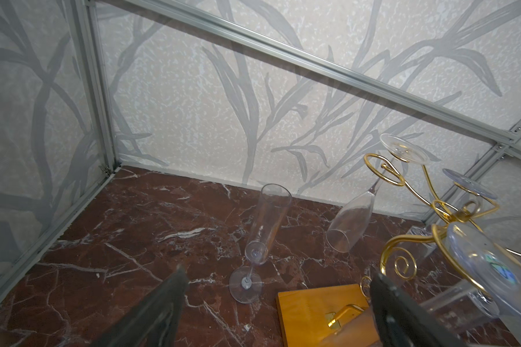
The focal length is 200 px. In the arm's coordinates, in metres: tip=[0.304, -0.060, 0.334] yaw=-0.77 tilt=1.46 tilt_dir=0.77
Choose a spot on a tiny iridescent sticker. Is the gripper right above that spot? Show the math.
Tiny iridescent sticker: pixel (496, 264)
Going straight down, the gripper lands: below the image
Offset right in the image ≈ 0.158 m
Offset up in the image ≈ 0.029 m
Image right, in the arm's axes = (cos(yaw), sin(yaw)) = (cos(-0.77), sin(-0.77)) = (0.718, -0.696)
Image up, in the arm's axes = (-sin(yaw), cos(yaw)) = (0.696, 0.718)
Move = offset right × image right + offset up × image up = 0.158 × (0.718, -0.696) + 0.029 × (0.696, 0.718) = (0.134, -0.089) m
Goal = tip + move = (0.304, -0.060) + (0.134, -0.089) = (0.438, -0.149) m
Distance to move = √(0.134² + (-0.089)²) = 0.161 m
Lined up (within 0.02 m)? 0.161 ≥ 0.02, so no
